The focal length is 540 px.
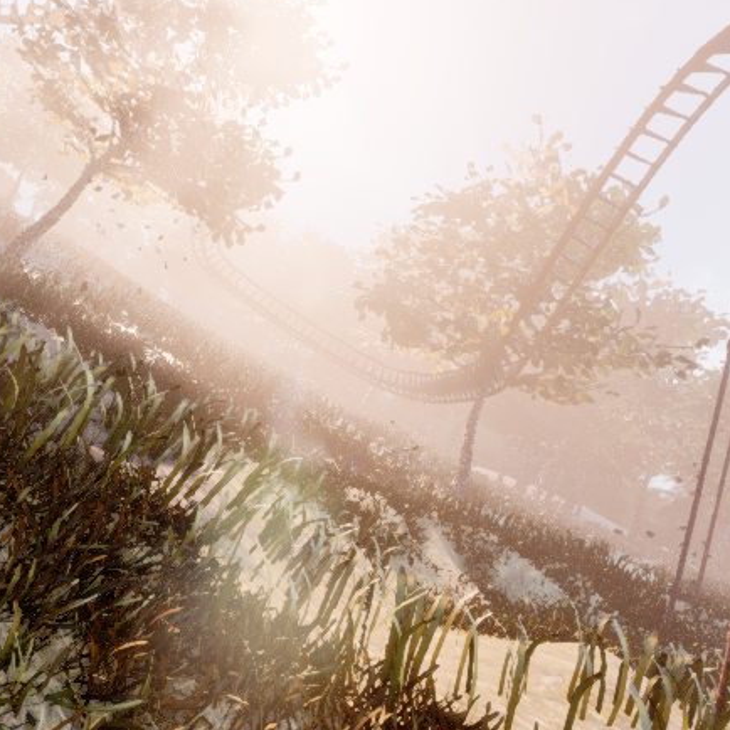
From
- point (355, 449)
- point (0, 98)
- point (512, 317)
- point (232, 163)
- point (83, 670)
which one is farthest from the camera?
point (0, 98)

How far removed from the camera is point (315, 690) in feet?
13.2

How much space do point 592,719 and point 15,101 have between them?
179 feet

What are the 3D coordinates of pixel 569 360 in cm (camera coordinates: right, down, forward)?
(1075, -37, 3054)

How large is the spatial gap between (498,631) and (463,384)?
23.8 metres

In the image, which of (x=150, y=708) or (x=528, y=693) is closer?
(x=150, y=708)

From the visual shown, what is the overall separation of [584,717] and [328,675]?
3.58m

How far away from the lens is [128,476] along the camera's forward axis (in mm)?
5892

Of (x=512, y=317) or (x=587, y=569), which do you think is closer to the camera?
(x=587, y=569)

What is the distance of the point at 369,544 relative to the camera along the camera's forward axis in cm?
1119

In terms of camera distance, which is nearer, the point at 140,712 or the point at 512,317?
the point at 140,712

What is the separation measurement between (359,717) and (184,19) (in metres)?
22.4

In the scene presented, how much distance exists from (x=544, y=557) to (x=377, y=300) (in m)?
17.2

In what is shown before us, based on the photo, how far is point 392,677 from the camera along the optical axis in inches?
165

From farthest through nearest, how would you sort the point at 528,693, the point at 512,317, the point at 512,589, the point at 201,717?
the point at 512,317 → the point at 512,589 → the point at 528,693 → the point at 201,717

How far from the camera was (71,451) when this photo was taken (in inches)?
202

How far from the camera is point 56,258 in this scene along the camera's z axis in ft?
97.3

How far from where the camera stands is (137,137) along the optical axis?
1929cm

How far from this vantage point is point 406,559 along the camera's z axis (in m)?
13.4

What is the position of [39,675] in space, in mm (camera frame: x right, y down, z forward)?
(-1581, 1492, 2505)

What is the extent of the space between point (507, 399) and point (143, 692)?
73254 mm

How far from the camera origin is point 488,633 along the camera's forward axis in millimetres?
11060

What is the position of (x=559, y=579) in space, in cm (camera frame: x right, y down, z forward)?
(535, 599, 1633)
